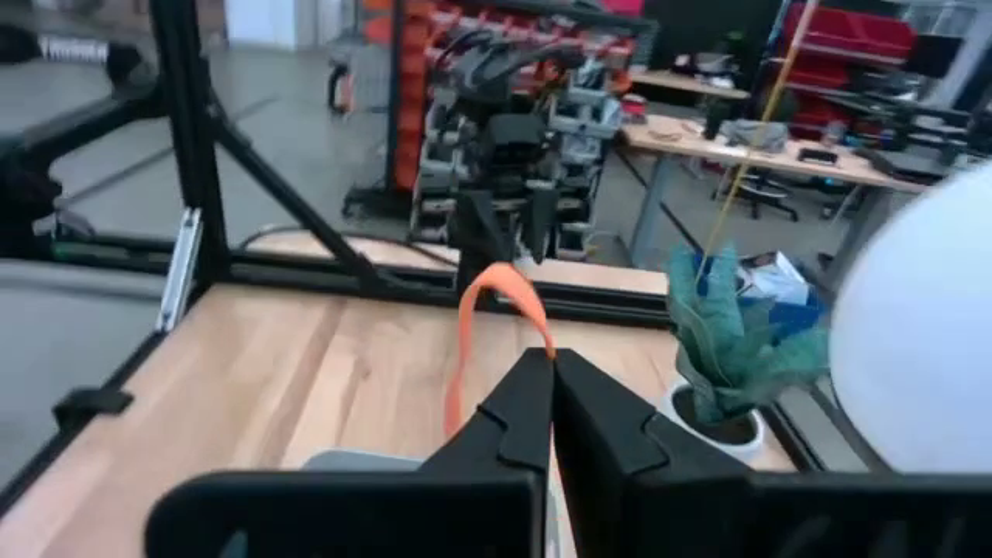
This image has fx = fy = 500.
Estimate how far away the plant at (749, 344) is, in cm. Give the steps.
Actual size ≈ 14.5 cm
Edges: (712, 256), (772, 399)
Apparent size = √((772 - 712)² + (399 - 256)²) = 155 px
Distance from the camera = focal length × actual size / apparent size = 500 × 14.5 / 155 = 46.8 cm
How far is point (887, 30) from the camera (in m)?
3.333
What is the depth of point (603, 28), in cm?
198.4
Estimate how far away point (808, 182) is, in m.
4.292
